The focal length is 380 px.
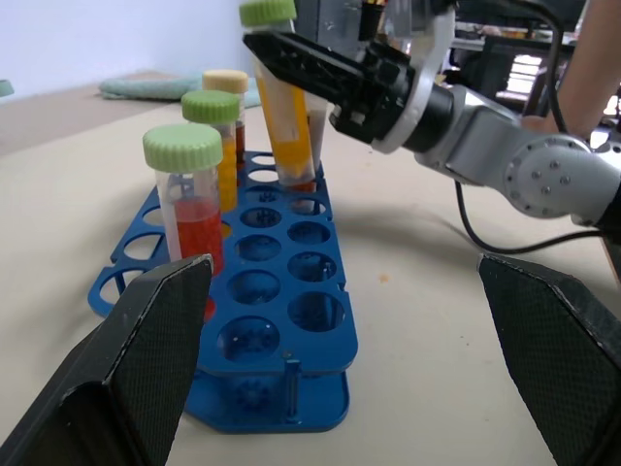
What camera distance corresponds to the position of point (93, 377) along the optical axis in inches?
2.22

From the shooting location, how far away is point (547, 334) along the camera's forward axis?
73mm

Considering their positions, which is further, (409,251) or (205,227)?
(409,251)

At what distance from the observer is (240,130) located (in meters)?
0.30

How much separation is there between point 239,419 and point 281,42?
0.670 feet

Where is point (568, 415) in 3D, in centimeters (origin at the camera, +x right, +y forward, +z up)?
(4.6, 6.8, -3.2)

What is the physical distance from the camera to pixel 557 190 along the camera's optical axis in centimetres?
24.7

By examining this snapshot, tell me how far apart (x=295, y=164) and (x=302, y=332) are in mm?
146

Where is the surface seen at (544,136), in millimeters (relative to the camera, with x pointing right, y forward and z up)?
(154, 249, 65)

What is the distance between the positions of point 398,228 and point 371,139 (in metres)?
0.10

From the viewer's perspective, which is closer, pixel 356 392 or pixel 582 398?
pixel 582 398

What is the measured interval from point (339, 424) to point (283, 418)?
0.03 metres

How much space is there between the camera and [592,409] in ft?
0.20

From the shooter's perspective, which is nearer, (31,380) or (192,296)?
(192,296)

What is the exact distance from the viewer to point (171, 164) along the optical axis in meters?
0.16

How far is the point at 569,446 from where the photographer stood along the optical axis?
2.65 inches

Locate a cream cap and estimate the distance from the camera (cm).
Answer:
[226, 83], 27.7 cm

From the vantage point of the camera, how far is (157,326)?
0.232 ft
